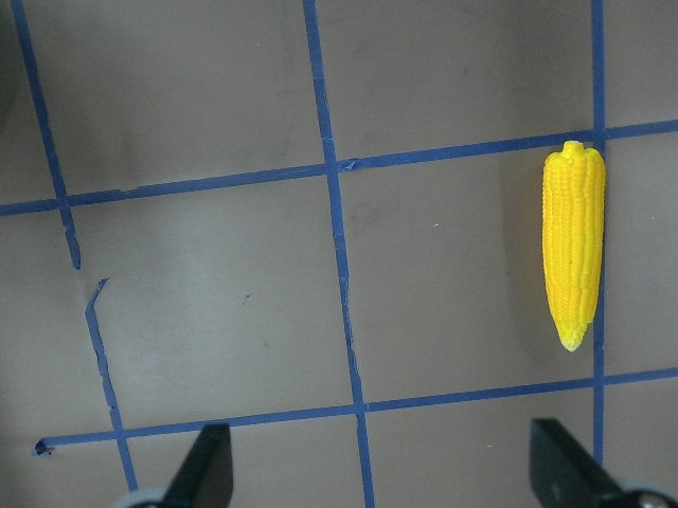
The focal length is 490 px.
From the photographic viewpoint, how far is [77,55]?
41.4 cm

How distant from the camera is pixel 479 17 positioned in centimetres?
40.7

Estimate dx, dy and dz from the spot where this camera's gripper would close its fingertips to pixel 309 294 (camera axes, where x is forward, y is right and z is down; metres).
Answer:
(0.303, -0.041, -0.021)

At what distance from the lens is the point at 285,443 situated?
1.644 ft

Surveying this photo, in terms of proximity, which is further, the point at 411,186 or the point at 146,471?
the point at 146,471

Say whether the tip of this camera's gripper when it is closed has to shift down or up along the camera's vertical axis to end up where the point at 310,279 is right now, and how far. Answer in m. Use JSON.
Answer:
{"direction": "up", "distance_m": 0.035}

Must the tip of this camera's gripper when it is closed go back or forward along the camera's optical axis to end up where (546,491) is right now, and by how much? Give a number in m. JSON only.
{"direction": "back", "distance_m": 0.026}

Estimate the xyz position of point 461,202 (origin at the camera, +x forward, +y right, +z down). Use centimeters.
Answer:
(44.3, 10.9, -4.8)

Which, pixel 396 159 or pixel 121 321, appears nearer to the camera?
pixel 396 159

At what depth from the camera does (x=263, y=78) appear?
419 mm

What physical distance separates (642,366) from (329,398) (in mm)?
309

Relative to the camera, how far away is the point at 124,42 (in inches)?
16.21

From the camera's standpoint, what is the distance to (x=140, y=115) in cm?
42.6

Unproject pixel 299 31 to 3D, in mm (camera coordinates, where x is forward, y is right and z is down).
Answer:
(410, -34, -187)

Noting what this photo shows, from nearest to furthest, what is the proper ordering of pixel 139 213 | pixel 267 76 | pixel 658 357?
pixel 267 76 < pixel 139 213 < pixel 658 357

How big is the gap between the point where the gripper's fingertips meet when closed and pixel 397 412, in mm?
350

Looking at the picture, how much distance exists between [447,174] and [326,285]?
14.9cm

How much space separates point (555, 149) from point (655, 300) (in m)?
0.177

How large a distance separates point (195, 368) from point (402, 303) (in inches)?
8.32

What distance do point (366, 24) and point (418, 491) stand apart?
45.6cm

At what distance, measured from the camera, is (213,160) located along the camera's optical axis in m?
0.435

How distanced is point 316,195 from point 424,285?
13.1cm

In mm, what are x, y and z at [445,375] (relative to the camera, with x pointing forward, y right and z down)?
(483, 103, 117)

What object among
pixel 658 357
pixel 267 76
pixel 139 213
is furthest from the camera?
pixel 658 357

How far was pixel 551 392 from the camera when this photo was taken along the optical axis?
1.600ft

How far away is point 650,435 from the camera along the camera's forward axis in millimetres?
499

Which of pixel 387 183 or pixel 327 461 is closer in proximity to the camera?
pixel 387 183
